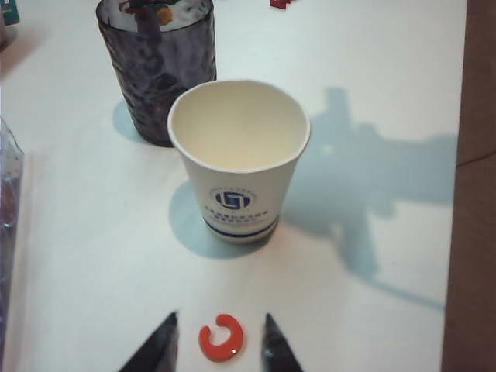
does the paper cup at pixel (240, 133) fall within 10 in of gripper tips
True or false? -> True
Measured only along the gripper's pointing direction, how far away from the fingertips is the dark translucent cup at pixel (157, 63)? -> Roughly 17.3 cm
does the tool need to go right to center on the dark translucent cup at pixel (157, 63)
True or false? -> False
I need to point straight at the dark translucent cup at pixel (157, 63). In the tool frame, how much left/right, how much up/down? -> Left: 5.5 cm / up: 3.8 cm
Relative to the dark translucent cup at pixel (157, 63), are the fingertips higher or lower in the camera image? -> Lower
